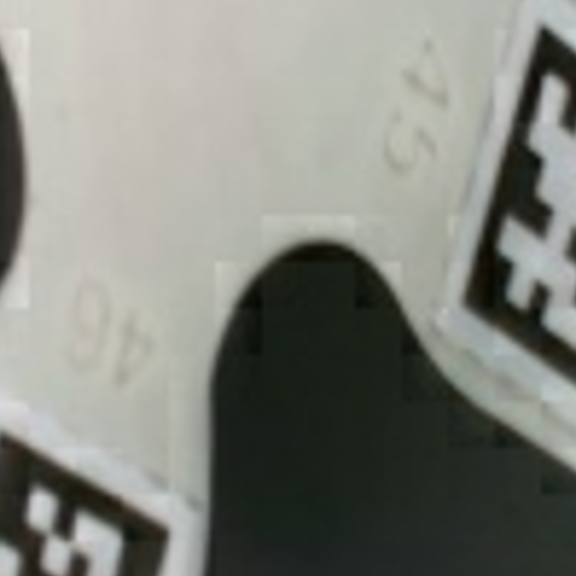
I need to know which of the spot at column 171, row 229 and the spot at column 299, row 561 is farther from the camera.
The spot at column 299, row 561.
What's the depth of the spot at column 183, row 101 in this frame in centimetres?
9.7cm.
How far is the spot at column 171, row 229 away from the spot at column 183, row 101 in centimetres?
0.8cm.
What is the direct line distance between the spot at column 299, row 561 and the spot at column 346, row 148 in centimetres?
6.2cm.
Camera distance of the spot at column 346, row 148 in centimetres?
9.9cm.
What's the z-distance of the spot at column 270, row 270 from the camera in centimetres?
14.3cm.
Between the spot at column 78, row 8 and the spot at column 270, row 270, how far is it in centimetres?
5.2cm.
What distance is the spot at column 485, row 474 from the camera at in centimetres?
15.1cm.
